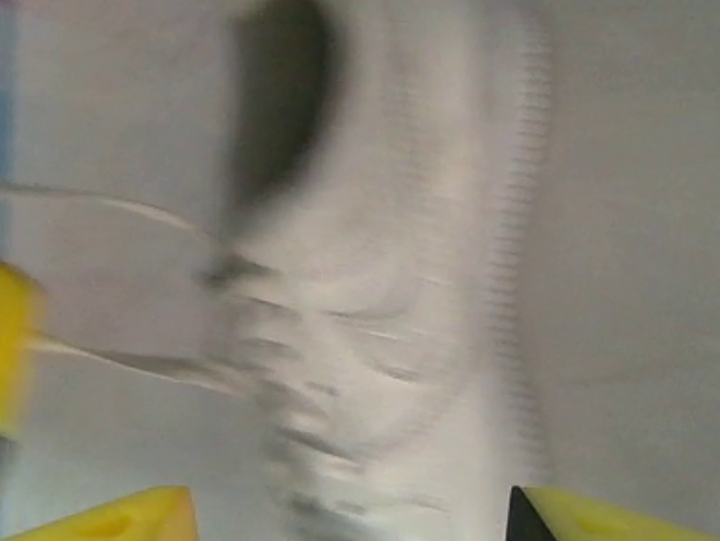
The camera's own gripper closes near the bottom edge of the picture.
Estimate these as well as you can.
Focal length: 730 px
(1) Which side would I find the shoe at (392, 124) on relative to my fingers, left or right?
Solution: Right
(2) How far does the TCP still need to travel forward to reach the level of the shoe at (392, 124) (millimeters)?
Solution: 137 millimeters
